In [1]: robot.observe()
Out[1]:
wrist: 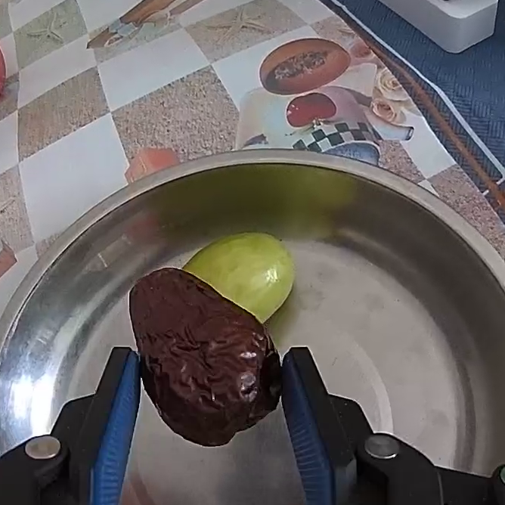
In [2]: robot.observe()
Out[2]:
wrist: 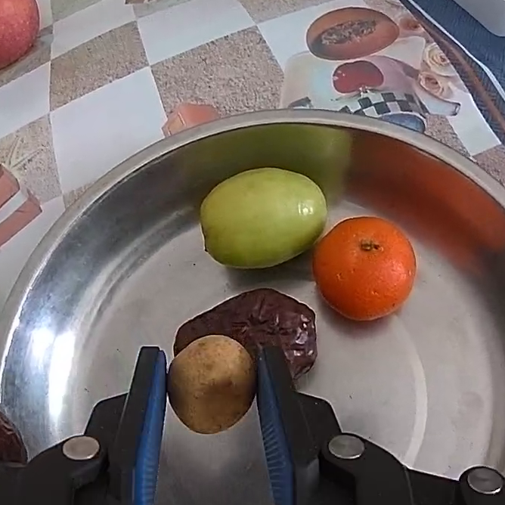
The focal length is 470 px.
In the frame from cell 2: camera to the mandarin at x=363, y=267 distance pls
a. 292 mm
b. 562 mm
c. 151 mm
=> c.
